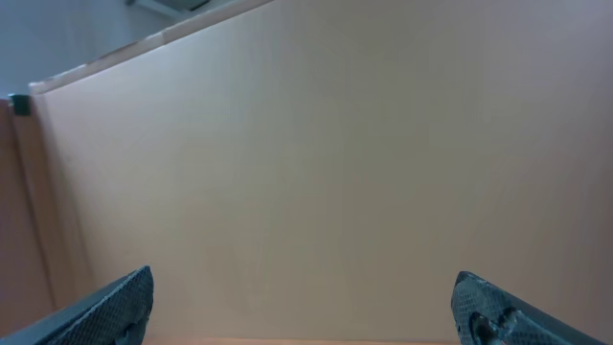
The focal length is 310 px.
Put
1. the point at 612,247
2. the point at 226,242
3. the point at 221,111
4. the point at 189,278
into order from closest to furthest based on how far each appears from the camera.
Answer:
1. the point at 612,247
2. the point at 221,111
3. the point at 226,242
4. the point at 189,278

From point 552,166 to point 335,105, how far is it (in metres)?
0.372

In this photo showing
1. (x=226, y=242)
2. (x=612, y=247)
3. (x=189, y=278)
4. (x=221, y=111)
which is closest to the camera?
(x=612, y=247)

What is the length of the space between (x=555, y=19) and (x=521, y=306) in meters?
0.574

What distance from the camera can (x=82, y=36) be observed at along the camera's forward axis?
1805 mm

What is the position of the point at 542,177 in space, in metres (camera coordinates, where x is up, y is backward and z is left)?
(-0.009, -0.498, -0.387)

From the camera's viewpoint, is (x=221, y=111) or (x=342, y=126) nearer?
(x=342, y=126)

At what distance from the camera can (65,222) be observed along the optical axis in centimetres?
94.7

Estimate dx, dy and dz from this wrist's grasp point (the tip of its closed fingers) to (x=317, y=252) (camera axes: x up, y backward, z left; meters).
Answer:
(-0.136, -0.565, -0.030)

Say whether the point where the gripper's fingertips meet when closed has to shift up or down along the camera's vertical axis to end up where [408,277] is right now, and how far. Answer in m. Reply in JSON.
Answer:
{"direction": "down", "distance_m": 0.169}

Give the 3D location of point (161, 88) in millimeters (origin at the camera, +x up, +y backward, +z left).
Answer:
(198, -737, 339)

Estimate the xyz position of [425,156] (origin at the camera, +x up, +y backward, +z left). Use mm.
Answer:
(27, -557, -220)

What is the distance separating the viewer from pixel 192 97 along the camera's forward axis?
27.96 inches

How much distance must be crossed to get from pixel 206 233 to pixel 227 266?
0.315 feet

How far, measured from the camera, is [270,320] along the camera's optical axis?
725mm

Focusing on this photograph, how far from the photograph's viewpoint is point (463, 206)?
0.546 meters

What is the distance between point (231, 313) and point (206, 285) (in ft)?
0.310

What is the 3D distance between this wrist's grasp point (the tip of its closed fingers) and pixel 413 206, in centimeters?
52.5

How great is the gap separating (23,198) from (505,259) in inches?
46.15

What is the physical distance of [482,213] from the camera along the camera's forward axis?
21.15 inches

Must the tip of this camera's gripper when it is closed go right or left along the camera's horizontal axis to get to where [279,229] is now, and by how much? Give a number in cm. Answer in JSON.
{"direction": "left", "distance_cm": 5.3}

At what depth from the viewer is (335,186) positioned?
2.053ft

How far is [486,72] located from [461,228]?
0.269m

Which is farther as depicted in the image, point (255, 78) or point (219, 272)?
point (219, 272)

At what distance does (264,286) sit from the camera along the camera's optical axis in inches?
28.25

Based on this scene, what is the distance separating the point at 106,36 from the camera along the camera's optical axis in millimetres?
1888

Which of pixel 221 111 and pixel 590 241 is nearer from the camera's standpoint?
pixel 590 241
